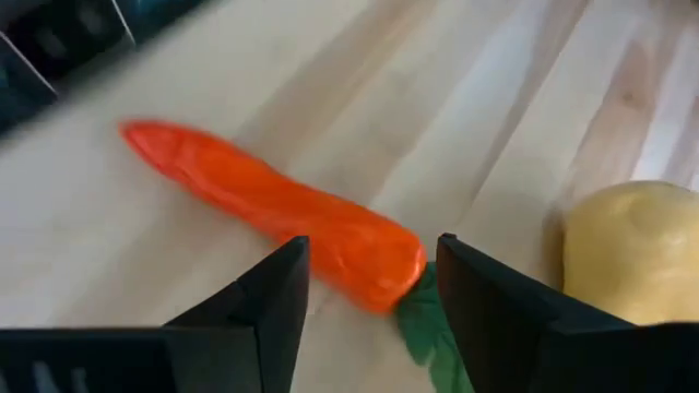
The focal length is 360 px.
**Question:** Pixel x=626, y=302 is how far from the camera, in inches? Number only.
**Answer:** 6.4

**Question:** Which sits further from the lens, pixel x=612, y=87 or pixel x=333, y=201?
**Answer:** pixel x=612, y=87

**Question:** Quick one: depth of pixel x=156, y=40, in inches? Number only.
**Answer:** 7.8

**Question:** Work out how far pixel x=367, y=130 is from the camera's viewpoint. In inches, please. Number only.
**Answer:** 8.3

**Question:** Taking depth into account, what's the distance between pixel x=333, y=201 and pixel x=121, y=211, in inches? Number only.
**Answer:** 3.9

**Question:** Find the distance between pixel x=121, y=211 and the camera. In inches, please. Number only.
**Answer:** 6.4

